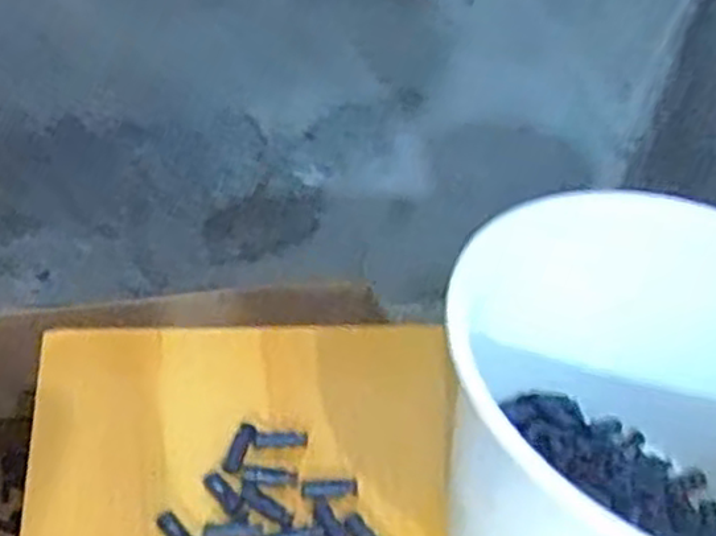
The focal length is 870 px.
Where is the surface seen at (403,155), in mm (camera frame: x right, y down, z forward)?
(52, -132, 1018)

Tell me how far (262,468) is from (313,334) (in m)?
0.083

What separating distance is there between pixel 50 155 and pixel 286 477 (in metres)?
0.667

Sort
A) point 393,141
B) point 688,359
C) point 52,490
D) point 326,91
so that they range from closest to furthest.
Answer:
point 52,490 → point 688,359 → point 326,91 → point 393,141

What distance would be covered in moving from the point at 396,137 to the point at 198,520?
2.324ft

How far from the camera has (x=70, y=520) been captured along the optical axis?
33.8cm

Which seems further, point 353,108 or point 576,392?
point 353,108

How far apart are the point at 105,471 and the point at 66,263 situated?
706 mm

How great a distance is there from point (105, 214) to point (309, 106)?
269 millimetres

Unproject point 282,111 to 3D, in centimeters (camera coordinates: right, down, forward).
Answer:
(-8.1, -16.6, 91.6)

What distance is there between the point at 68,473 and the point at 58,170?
2.123ft

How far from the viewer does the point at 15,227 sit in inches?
38.18

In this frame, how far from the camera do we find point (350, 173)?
3.313 feet

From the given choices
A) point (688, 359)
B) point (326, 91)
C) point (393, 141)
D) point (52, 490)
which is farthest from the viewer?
point (393, 141)

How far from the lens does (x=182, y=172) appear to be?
3.143 feet

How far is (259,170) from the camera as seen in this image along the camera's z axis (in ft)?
3.200

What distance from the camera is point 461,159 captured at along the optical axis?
103.7 centimetres

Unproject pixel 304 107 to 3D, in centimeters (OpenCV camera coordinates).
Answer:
(-5.7, -17.0, 91.6)

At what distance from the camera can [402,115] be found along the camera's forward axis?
97.2 centimetres

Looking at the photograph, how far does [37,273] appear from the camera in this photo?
1.014 meters

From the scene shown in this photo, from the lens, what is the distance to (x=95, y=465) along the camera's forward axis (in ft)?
1.170

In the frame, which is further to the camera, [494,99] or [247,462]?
[494,99]
